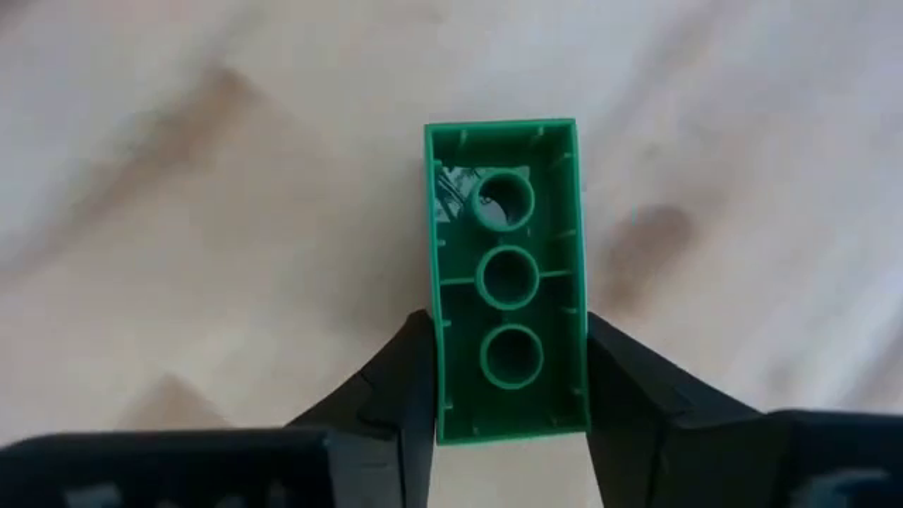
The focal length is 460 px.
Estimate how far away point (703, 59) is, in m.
0.12
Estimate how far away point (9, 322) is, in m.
0.10
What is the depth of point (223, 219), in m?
0.11
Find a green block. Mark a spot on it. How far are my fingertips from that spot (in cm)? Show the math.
Where the fingertips would meet: pixel (504, 332), depth ≈ 10.9 cm
Green block: pixel (502, 167), depth ≈ 10.1 cm
Ahead = object depth - fingertip depth = 10.1 - 10.9 = -0.8 cm
Right of the fingertips ≈ -0.1 cm
Down from the fingertips ≈ -3.8 cm
Straight-line distance = √(ahead² + right² + down²) = √((-0.8)² + (-0.1)² + (-3.8)²) = 3.9 cm
